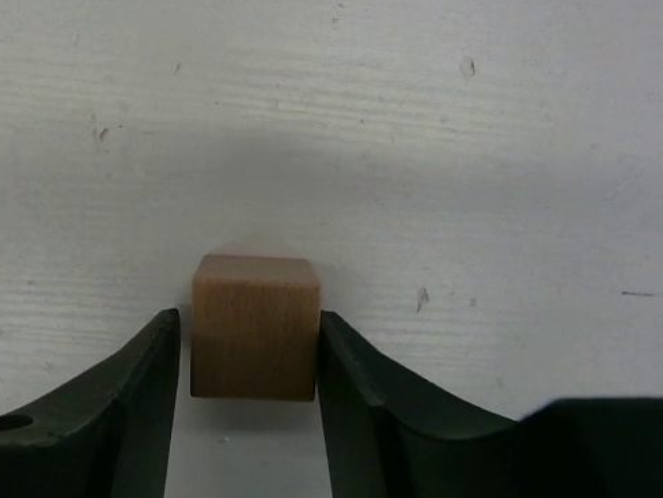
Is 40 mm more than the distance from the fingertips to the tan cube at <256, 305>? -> yes
